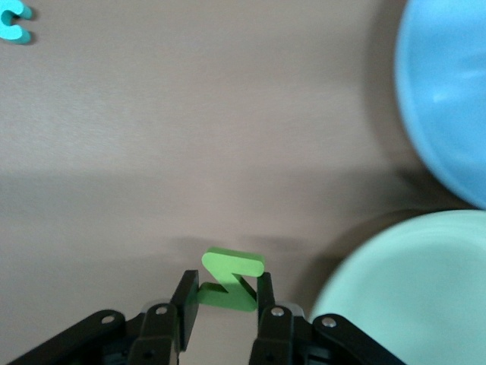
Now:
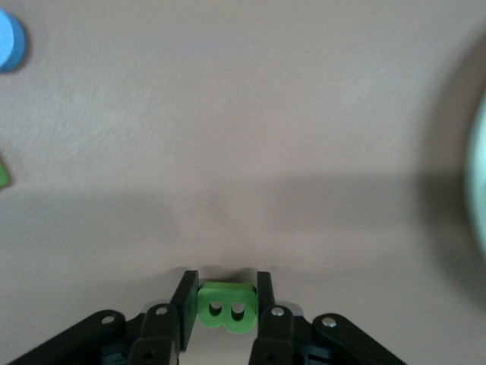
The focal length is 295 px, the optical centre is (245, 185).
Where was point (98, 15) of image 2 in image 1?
[46, 240]
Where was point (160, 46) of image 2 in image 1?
[93, 264]
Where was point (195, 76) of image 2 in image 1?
[119, 287]
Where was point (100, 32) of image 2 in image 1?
[47, 252]
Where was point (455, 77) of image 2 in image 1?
[314, 295]
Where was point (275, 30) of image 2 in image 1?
[180, 258]
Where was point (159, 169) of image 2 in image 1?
hidden
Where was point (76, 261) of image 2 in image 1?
out of view
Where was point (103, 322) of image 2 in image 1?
on the gripper
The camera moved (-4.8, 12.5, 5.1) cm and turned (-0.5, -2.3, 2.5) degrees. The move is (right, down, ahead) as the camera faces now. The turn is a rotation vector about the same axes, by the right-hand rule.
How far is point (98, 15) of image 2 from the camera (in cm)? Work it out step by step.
Same point in image 1: (46, 240)
Lens distortion: small
Without the rotation = (46, 240) rotated by (0.5, 2.3, -2.5) degrees = (66, 244)
Shift in y = 244 - 15 = 229 px
Pixels from centre = 244 - 185 = 59 px
Depth = (focal length × move down - pixels from centre × move ahead) / shift = (295 × 12.5 - 59 × 5.1) / 229 = (3687.5 - 300.9) / 229 = 3386.6 / 229 = 14.8 cm
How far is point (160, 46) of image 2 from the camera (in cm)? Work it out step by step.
Same point in image 1: (93, 264)
Lens distortion: small
Without the rotation = (93, 264) rotated by (0.5, 2.3, -2.5) degrees = (111, 266)
Shift in y = 266 - 46 = 220 px
Pixels from centre = 266 - 185 = 81 px
Depth = (focal length × move down - pixels from centre × move ahead) / shift = (295 × 12.5 - 81 × 5.1) / 220 = (3687.5 - 413.1) / 220 = 3274.4 / 220 = 14.9 cm
